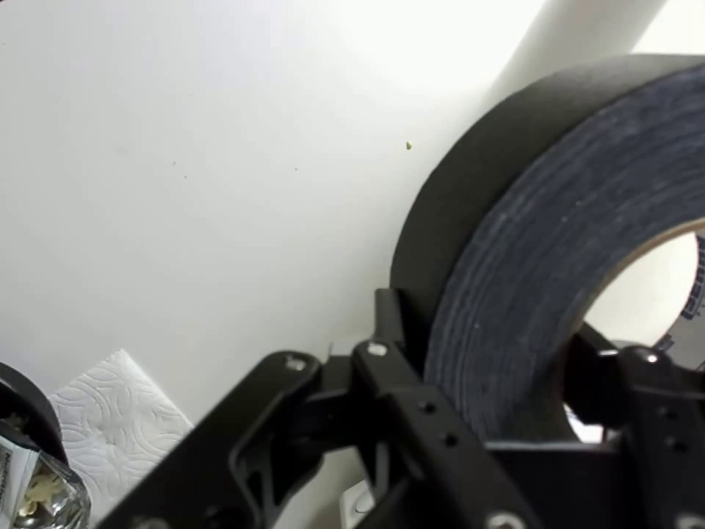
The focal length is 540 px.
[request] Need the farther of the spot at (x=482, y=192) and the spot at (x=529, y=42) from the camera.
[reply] spot at (x=529, y=42)
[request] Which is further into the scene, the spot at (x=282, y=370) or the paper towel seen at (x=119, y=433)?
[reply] paper towel seen at (x=119, y=433)
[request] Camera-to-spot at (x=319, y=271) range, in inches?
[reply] 15.8
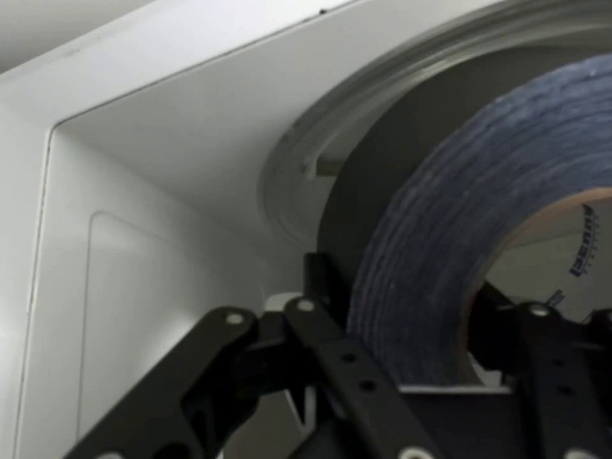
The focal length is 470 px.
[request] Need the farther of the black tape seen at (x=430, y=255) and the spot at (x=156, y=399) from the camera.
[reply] black tape seen at (x=430, y=255)
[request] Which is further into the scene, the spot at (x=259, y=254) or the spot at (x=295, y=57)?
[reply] spot at (x=259, y=254)
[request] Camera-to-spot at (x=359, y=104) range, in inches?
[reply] 8.0
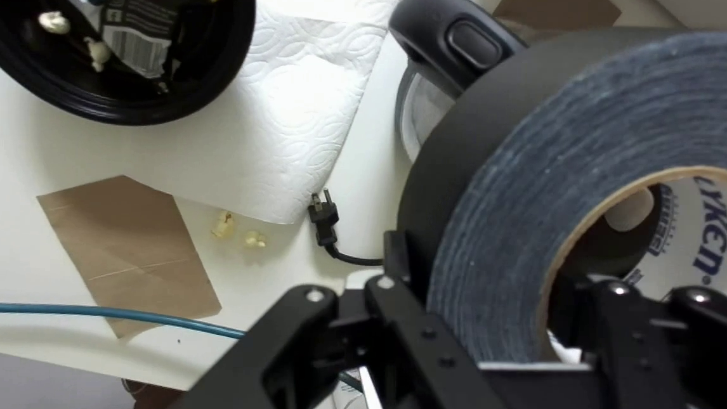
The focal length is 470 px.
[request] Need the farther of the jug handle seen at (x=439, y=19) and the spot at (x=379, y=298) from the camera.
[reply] jug handle seen at (x=439, y=19)
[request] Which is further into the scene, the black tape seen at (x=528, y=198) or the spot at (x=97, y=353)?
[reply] spot at (x=97, y=353)
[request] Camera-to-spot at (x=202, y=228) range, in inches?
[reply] 17.8
